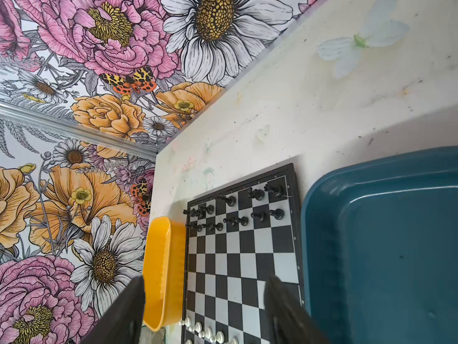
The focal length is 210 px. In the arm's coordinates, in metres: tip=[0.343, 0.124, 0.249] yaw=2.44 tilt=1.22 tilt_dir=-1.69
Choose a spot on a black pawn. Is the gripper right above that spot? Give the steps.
Black pawn: pixel (279, 213)
Where the gripper would land: (390, 278)
Offset right in the picture ≈ -0.105 m
Offset up in the picture ≈ 0.080 m
Picture right, in the arm's axes = (cos(yaw), sin(yaw)) = (cos(2.44), sin(2.44)) = (-0.764, 0.645)
Picture up, in the arm's axes = (-sin(yaw), cos(yaw)) = (-0.645, -0.764)
Move = offset right × picture right + offset up × picture up = -0.105 × (-0.764, 0.645) + 0.080 × (-0.645, -0.764) = (0.029, -0.129) m
Goal = tip + move = (0.343, 0.124) + (0.029, -0.129) = (0.372, -0.005) m
Distance to move = √(0.029² + (-0.129)²) = 0.132 m
Lined up (within 0.02 m)? 0.132 ≥ 0.02, so no
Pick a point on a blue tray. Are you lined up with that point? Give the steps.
Blue tray: pixel (405, 218)
Where the gripper would land: (390, 278)
Offset right in the picture ≈ 0.029 m
Offset up in the picture ≈ 0.052 m
Picture right, in the arm's axes = (cos(yaw), sin(yaw)) = (cos(2.44), sin(2.44)) = (-0.764, 0.645)
Picture up, in the arm's axes = (-sin(yaw), cos(yaw)) = (-0.645, -0.764)
Move = offset right × picture right + offset up × picture up = 0.029 × (-0.764, 0.645) + 0.052 × (-0.645, -0.764) = (-0.056, -0.021) m
Goal = tip + move = (0.343, 0.124) + (-0.056, -0.021) = (0.287, 0.103) m
Distance to move = √((-0.056)² + (-0.021)²) = 0.060 m
Lined up (within 0.02 m)? 0.060 ≥ 0.02, so no
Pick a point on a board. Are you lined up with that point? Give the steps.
Board: pixel (233, 257)
Where the gripper would land: (390, 278)
Offset right in the picture ≈ -0.220 m
Offset up in the picture ≈ 0.030 m
Picture right, in the arm's axes = (cos(yaw), sin(yaw)) = (cos(2.44), sin(2.44)) = (-0.764, 0.645)
Picture up, in the arm's axes = (-sin(yaw), cos(yaw)) = (-0.645, -0.764)
Move = offset right × picture right + offset up × picture up = -0.220 × (-0.764, 0.645) + 0.030 × (-0.645, -0.764) = (0.149, -0.165) m
Goal = tip + move = (0.343, 0.124) + (0.149, -0.165) = (0.492, -0.041) m
Distance to move = √(0.149² + (-0.165)²) = 0.222 m
Lined up (within 0.02 m)? 0.222 ≥ 0.02, so no
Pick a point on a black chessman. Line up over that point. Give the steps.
Black chessman: pixel (229, 199)
Where the gripper would land: (390, 278)
Offset right in the picture ≈ -0.208 m
Offset up in the picture ≈ 0.127 m
Picture right, in the arm's axes = (cos(yaw), sin(yaw)) = (cos(2.44), sin(2.44)) = (-0.764, 0.645)
Picture up, in the arm's axes = (-sin(yaw), cos(yaw)) = (-0.645, -0.764)
Move = offset right × picture right + offset up × picture up = -0.208 × (-0.764, 0.645) + 0.127 × (-0.645, -0.764) = (0.077, -0.231) m
Goal = tip + move = (0.343, 0.124) + (0.077, -0.231) = (0.420, -0.107) m
Distance to move = √(0.077² + (-0.231)²) = 0.243 m
Lined up before moving (within 0.02 m)? 0.243 ≥ 0.02, so no
